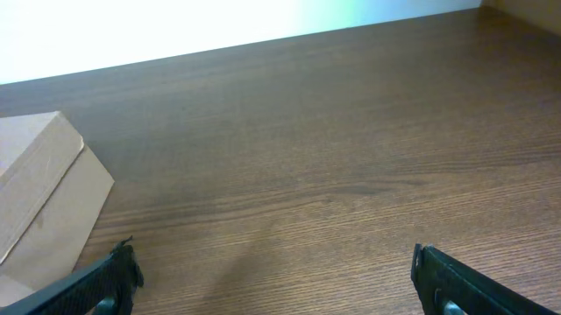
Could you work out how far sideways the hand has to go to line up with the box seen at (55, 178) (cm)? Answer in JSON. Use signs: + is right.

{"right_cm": -19.2}

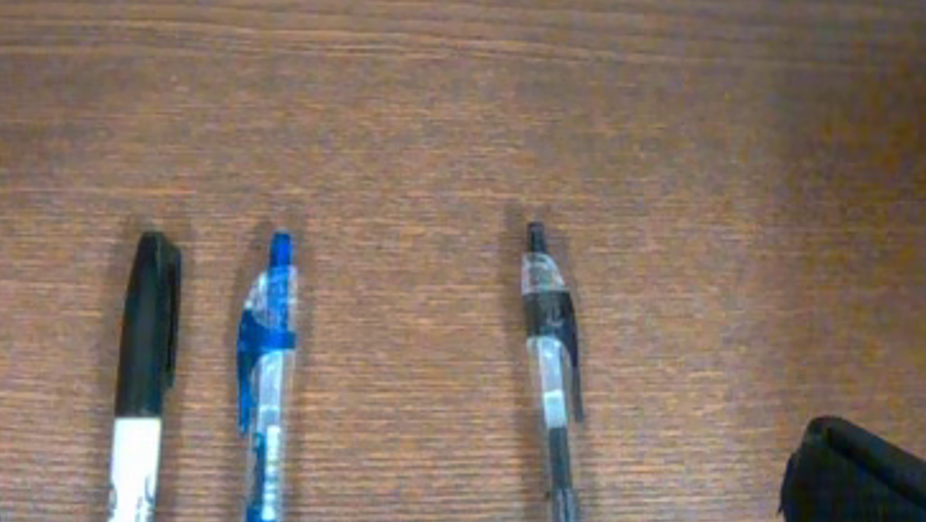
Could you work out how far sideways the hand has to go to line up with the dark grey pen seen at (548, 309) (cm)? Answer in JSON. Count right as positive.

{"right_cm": 4.2}

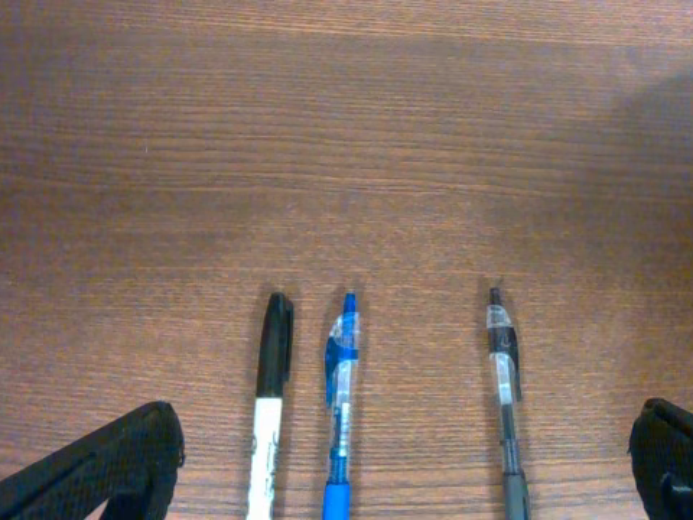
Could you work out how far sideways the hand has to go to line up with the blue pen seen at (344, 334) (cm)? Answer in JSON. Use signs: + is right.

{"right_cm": -3.3}

